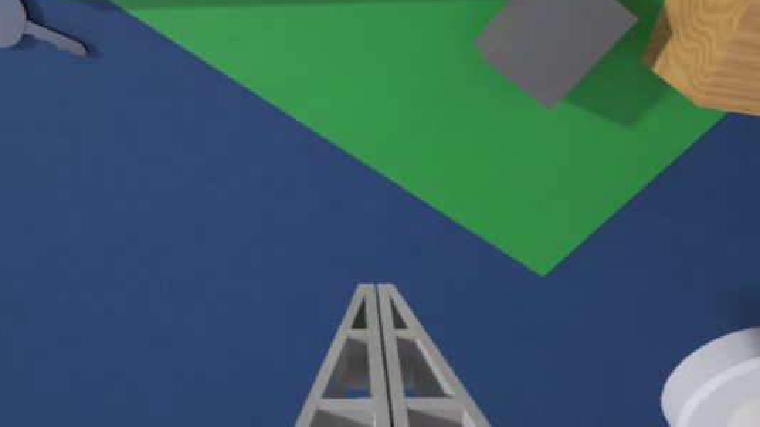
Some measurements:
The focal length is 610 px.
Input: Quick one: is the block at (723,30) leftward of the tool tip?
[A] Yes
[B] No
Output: B
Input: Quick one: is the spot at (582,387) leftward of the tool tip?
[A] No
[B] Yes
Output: A
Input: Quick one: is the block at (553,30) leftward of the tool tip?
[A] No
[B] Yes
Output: A
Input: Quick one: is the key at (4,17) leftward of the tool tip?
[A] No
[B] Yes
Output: B
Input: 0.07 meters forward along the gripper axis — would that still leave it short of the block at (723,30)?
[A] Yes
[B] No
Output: B
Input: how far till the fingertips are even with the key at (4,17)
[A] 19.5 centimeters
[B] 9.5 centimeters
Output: B
